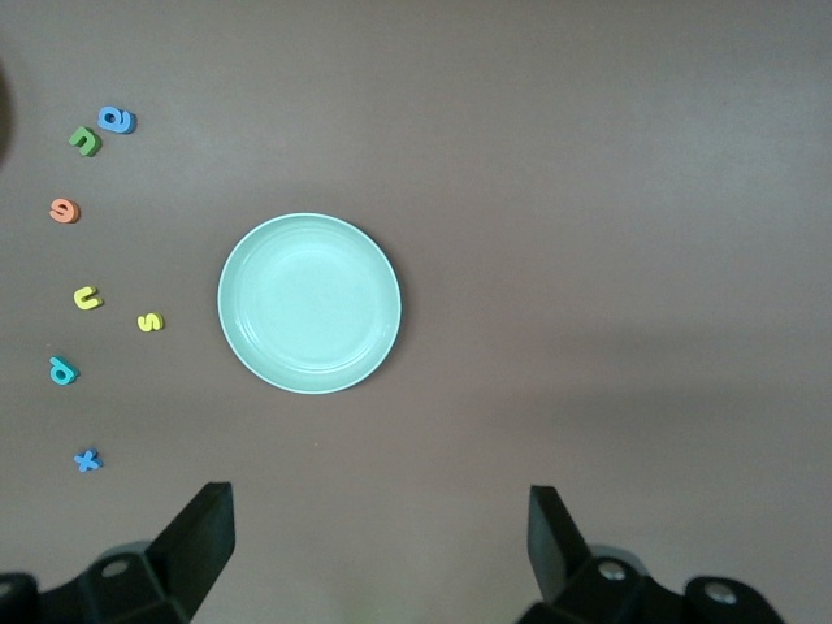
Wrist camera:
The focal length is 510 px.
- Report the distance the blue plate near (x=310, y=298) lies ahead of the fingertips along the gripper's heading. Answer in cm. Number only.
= 40.8
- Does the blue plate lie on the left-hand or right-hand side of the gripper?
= left
